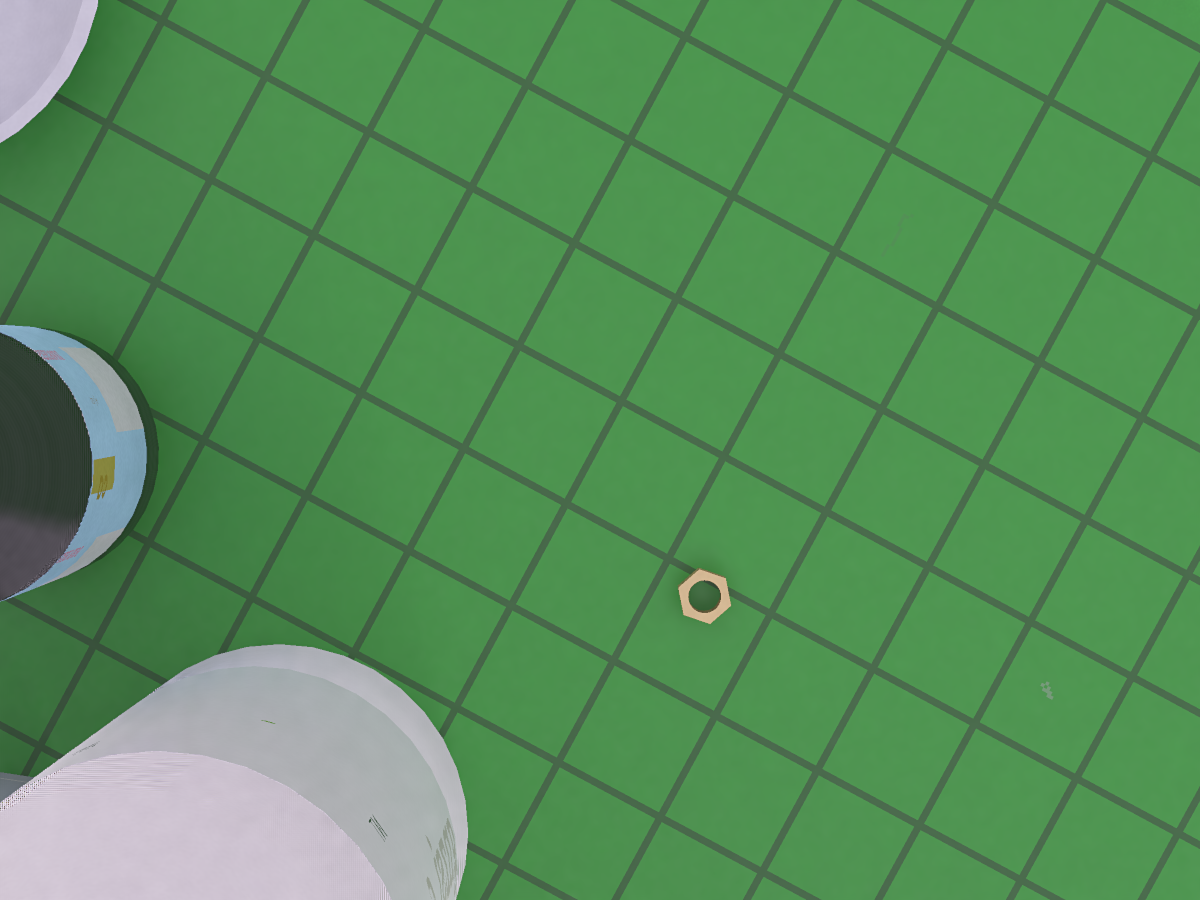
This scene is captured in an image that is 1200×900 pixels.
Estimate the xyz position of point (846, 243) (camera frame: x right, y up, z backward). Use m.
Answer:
(0.049, 0.041, -0.538)

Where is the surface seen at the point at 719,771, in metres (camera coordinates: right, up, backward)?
(0.024, -0.065, -0.541)

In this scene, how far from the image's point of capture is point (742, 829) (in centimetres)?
54.2

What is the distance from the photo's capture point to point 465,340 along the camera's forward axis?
0.538 m

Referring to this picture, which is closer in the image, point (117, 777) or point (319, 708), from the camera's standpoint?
point (117, 777)

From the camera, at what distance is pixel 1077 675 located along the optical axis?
54.1 cm

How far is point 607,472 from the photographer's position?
53.9cm

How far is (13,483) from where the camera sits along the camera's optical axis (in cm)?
44.2

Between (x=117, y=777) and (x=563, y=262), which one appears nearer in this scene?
(x=117, y=777)

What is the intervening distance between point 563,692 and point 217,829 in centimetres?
19.4

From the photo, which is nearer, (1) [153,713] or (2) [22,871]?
(2) [22,871]

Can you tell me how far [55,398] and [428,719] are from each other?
0.393ft

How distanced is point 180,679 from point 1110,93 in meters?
0.216

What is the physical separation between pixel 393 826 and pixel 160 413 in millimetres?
142

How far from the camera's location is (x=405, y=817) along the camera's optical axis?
17.42 inches

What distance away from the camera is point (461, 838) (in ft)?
1.706

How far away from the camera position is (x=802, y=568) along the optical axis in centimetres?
54.0
